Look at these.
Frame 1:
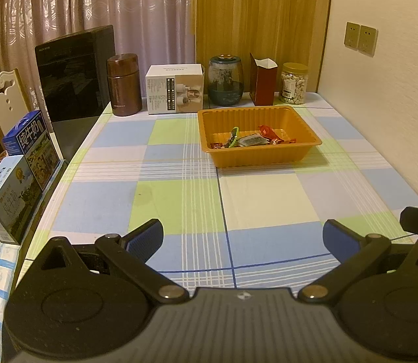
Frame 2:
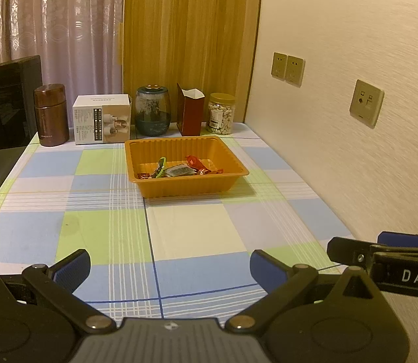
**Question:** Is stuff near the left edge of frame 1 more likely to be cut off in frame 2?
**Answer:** Yes.

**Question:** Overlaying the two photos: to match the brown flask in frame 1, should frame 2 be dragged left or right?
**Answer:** Right.

